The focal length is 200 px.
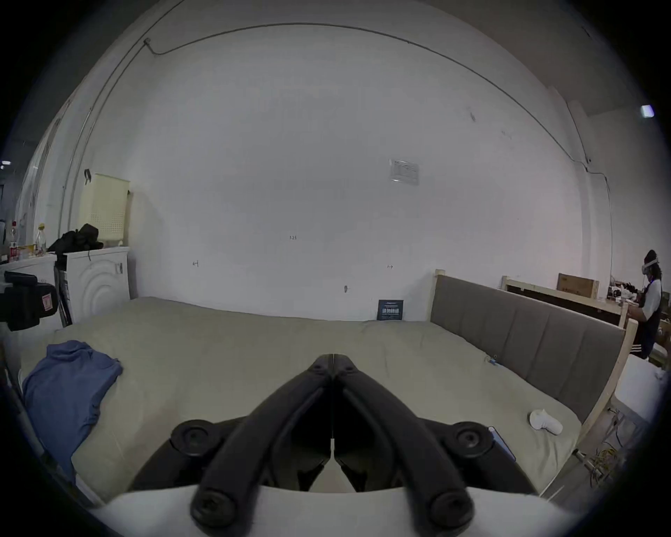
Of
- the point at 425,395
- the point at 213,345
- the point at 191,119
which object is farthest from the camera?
the point at 191,119

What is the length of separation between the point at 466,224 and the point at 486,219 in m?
0.264

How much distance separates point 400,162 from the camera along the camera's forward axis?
116.1 cm

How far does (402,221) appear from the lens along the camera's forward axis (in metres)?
1.202

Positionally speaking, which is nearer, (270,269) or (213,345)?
(213,345)

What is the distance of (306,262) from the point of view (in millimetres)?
1156

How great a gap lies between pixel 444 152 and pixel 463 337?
1.286m

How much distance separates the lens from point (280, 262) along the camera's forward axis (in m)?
1.137

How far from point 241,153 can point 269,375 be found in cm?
123.6

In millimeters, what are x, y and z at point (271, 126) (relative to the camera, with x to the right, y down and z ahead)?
(-419, -923, 1033)

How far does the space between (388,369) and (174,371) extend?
2.382ft

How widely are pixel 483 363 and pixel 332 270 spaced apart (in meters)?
0.924

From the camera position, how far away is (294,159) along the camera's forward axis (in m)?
1.082

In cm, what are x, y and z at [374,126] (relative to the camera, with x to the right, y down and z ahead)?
(26.4, -96.9, 111.1)

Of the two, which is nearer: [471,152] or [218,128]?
[218,128]

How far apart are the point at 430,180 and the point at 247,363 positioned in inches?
58.03

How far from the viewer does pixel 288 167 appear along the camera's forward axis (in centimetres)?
108.4

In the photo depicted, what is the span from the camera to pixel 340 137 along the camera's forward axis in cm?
109.8

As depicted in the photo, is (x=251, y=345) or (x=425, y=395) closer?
(x=425, y=395)

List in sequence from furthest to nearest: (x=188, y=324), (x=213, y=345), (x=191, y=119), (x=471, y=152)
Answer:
1. (x=471, y=152)
2. (x=191, y=119)
3. (x=188, y=324)
4. (x=213, y=345)

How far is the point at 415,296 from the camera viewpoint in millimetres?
1267

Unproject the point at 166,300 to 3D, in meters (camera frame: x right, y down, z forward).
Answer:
(-1.129, 0.213, 1.002)

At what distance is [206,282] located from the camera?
1089mm
